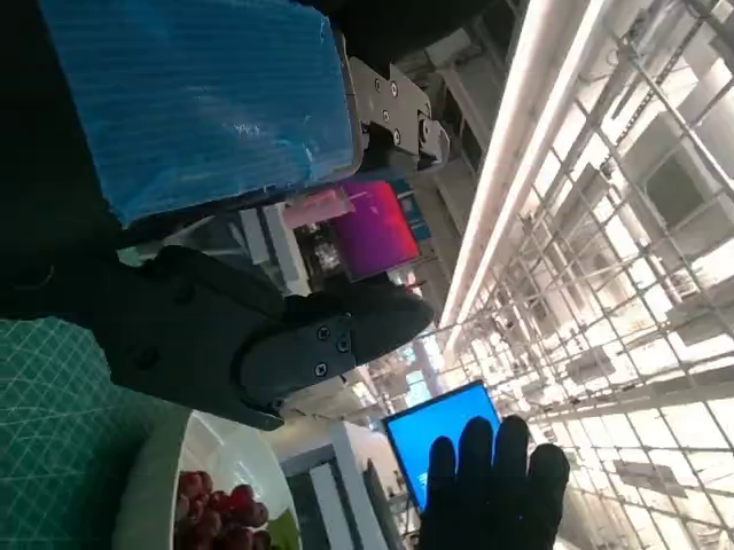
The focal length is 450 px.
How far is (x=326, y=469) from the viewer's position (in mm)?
1360

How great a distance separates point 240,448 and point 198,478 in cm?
13.8

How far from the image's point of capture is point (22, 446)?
0.234 meters

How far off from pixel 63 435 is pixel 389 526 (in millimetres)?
1369

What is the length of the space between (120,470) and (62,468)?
0.194ft

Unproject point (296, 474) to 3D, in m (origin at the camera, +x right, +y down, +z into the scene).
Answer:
(-0.212, 0.605, 1.374)

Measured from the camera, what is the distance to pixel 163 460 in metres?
0.278

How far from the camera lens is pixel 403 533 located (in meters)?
1.538

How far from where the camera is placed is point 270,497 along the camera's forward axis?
0.458 metres

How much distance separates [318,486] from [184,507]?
116.5 cm

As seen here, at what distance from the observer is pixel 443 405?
149.7 centimetres

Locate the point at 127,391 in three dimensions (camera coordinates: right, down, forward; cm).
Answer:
(-18.7, 8.9, 35.1)

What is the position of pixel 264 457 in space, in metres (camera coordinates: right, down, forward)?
(-0.102, 0.183, 0.454)

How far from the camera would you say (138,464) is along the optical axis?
29.0cm

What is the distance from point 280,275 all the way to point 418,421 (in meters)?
0.795

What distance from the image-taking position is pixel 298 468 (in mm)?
1380

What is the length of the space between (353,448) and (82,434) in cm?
121.4

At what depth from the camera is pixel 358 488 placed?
52.38 inches
